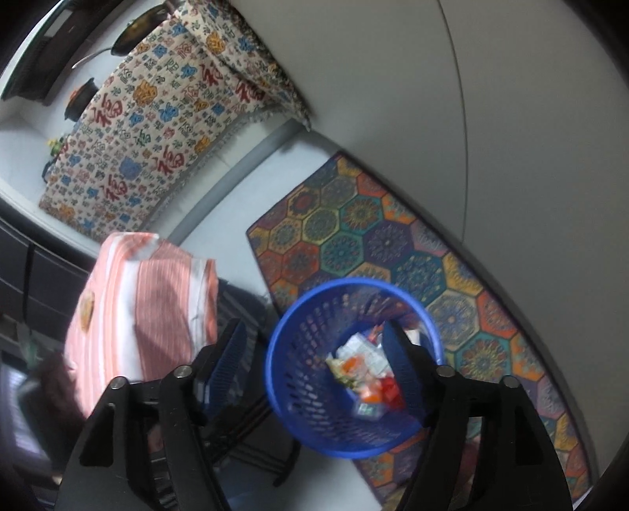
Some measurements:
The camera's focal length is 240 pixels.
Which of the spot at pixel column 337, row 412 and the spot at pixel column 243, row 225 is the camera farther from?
the spot at pixel column 243, row 225
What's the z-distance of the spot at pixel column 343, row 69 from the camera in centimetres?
29.3 cm
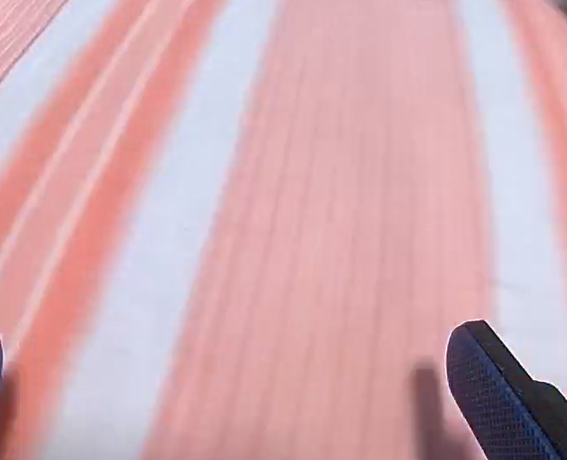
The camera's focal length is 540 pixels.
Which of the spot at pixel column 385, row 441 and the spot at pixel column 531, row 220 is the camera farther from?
the spot at pixel column 531, row 220
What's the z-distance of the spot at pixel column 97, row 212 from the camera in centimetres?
15.6 cm
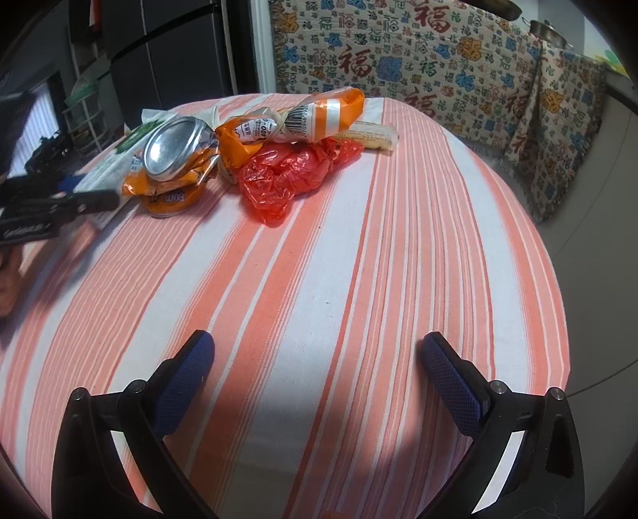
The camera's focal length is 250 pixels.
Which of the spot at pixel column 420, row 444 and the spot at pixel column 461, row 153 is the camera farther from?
the spot at pixel column 461, row 153
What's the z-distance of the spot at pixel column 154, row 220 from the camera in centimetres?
15.9 cm
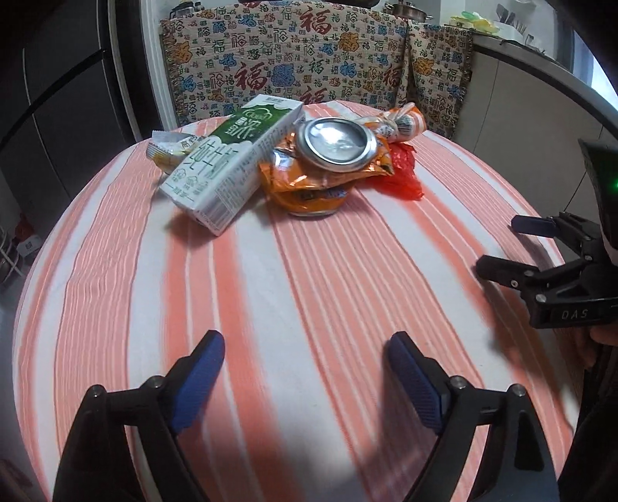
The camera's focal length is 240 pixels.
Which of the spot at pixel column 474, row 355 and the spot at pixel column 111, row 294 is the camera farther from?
the spot at pixel column 111, row 294
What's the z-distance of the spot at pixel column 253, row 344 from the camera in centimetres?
12.3 cm
